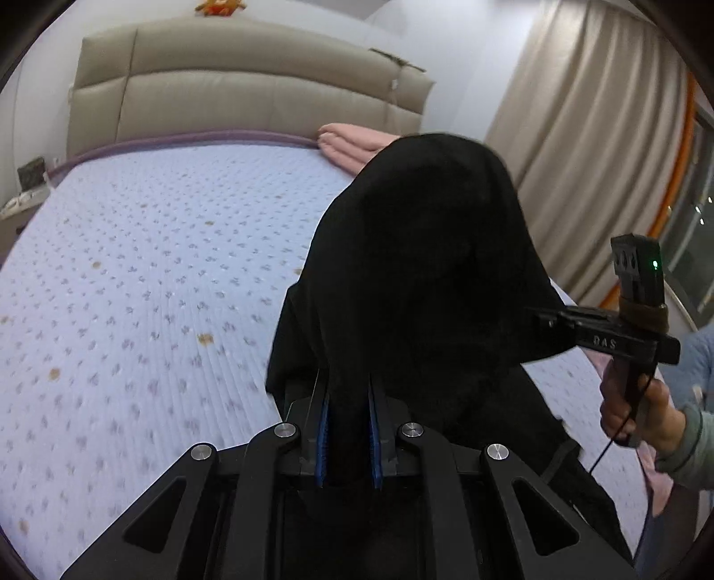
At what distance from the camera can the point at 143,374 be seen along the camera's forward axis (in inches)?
9.57

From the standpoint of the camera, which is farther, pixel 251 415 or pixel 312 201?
pixel 312 201

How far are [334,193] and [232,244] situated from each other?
1.361 ft

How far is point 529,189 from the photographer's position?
134.3 cm

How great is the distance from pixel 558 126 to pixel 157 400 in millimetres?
1988

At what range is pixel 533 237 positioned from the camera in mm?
1428

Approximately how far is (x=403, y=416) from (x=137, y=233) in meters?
0.568

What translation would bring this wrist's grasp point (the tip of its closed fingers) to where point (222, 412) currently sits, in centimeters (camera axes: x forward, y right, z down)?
(12.2, -13.8, 8.1)

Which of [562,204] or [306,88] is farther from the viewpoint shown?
[562,204]

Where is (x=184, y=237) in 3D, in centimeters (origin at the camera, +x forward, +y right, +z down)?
(43.5, -31.7, -12.3)

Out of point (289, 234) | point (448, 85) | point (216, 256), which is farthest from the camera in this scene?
point (448, 85)

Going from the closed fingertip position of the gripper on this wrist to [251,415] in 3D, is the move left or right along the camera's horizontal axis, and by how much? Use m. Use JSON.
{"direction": "left", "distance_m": 0.108}

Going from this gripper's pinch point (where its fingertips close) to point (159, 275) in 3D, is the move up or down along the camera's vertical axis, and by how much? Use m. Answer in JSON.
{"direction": "up", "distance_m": 0.078}

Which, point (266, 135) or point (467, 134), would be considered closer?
point (266, 135)

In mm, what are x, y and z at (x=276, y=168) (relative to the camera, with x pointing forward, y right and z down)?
(821, -261, -451)

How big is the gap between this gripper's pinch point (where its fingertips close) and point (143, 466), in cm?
24.5

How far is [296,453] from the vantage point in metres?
0.069

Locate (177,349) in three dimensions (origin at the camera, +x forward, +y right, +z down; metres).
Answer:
(0.284, -0.214, 0.056)

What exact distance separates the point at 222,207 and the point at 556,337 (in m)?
0.639

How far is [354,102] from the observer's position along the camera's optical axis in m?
1.108

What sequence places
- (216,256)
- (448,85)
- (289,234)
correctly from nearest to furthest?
(216,256)
(289,234)
(448,85)

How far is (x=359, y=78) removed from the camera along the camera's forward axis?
3.410 feet

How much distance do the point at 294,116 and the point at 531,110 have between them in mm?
1422

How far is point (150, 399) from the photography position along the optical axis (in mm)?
227

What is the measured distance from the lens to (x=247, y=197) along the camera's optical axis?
2.014 feet

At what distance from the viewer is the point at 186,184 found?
1.923 ft

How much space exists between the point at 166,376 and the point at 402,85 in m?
1.636
